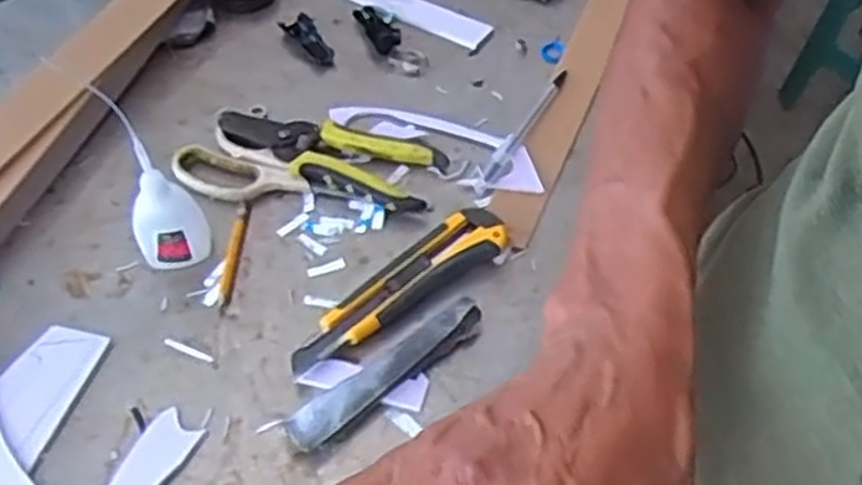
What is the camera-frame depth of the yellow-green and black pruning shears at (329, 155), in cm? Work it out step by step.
Edges: (217, 115), (446, 171)
True size across the view ~ 17.6 cm
Apparent size = sqrt((446 - 217)**2 + (171 - 115)**2) = 236 px
Focal length ~ 870 px
Depth = focal length * true size / apparent size = 870 * 17.6 / 236 = 64.9 cm
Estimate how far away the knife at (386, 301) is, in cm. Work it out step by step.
Edges: (291, 357), (503, 222)
True size across the view ~ 16.7 cm
Apparent size = sqrt((503 - 291)**2 + (357 - 222)**2) = 251 px
Depth = focal length * true size / apparent size = 870 * 16.7 / 251 = 57.9 cm
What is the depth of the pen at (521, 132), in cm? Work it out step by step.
Edges: (561, 70), (485, 188)
True size across the view ~ 11.1 cm
Apparent size = sqrt((561 - 485)**2 + (188 - 70)**2) = 140 px
Depth = focal length * true size / apparent size = 870 * 11.1 / 140 = 69.0 cm
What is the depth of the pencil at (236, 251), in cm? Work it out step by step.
Edges: (244, 203), (220, 311)
True size across the view ~ 7.5 cm
Apparent size = sqrt((244 - 220)**2 + (311 - 203)**2) = 111 px
Depth = focal length * true size / apparent size = 870 * 7.5 / 111 = 58.8 cm
